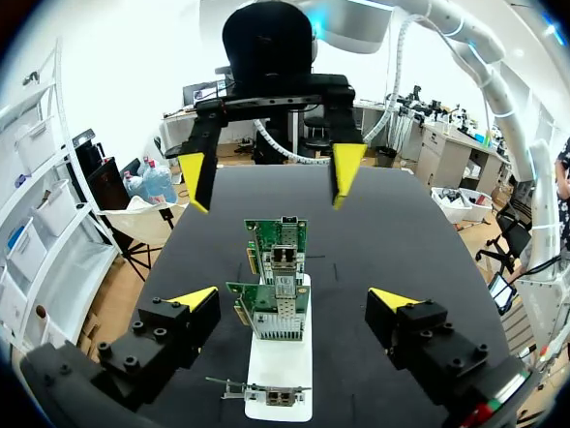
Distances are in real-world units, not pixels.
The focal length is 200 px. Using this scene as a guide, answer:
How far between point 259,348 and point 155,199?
191.3 centimetres

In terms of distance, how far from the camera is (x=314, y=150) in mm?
2045

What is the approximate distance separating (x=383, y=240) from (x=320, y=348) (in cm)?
24.9

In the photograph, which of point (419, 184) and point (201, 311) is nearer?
point (201, 311)

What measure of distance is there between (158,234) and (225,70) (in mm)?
906

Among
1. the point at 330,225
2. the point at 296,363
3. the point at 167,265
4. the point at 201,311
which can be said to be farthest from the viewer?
the point at 330,225

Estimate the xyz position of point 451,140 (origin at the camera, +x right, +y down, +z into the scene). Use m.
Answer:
(1.455, -0.654, 1.259)

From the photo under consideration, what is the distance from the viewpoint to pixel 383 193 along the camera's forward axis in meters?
0.512

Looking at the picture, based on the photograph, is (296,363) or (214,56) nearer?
(296,363)

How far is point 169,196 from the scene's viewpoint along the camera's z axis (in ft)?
5.686

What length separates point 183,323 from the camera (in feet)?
0.208

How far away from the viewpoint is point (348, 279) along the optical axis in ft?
1.033

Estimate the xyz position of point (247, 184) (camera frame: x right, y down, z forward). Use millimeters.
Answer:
(-106, -83, 562)

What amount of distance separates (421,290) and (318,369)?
0.219 meters

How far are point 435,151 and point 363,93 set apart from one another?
141.1cm

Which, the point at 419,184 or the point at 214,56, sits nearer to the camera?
the point at 419,184

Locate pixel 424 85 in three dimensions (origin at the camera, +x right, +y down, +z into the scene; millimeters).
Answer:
(1996, -1880, 1992)

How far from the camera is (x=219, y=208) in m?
0.480

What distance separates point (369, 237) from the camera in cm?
38.8

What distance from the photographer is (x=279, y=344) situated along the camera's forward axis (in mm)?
232

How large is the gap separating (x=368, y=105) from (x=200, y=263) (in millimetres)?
2498

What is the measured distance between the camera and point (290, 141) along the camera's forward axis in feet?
7.541

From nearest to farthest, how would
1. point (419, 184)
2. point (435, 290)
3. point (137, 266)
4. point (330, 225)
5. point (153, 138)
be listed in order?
point (435, 290), point (330, 225), point (419, 184), point (137, 266), point (153, 138)
